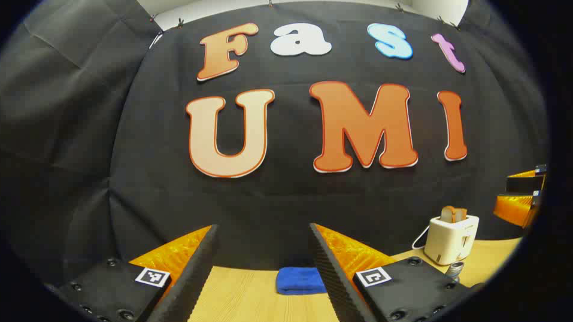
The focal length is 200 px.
The Euclidean distance from the spot at 366,147 to the blue cloth at 300,280 measures 0.487 m.
Behind the blue cloth at 300,280, at a greater camera distance, sits the spot at 218,143, by 0.148 m.
The distance between the lens and the spot at 291,213 is 0.594 m.
The spot at 95,164 has a depth from the camera of 0.442 m.
Comparing the spot at 349,271 and the spot at 377,163, the more distant object is the spot at 377,163.
A straight line from the spot at 218,143 to the spot at 291,213 would be 0.351 m long.
